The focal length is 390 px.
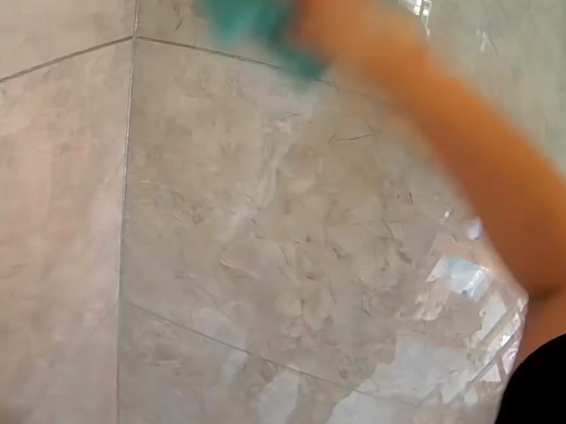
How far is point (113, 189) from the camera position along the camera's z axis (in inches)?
16.75

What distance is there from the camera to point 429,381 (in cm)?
51.2

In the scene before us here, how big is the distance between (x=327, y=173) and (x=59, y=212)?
10.43 inches

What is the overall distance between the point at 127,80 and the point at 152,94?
0.03 m

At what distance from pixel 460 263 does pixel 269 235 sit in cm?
22.6

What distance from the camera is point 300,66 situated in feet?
1.13

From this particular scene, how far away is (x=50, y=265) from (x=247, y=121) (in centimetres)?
24.3

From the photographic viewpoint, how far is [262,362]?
1.850 ft

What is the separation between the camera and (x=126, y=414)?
78.3cm

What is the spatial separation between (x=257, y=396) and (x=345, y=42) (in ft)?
1.79

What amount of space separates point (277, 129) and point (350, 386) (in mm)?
398

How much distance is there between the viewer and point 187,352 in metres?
0.59

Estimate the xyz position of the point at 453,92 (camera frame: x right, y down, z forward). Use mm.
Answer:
(142, -91, 285)

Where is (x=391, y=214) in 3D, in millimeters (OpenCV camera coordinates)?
(117, 3, 407)

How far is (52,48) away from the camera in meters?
0.24

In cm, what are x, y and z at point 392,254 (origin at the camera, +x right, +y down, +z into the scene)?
(12.5, 4.7, 43.0)

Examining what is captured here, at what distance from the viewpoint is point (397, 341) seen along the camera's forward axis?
490 millimetres

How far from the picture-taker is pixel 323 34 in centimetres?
30.0
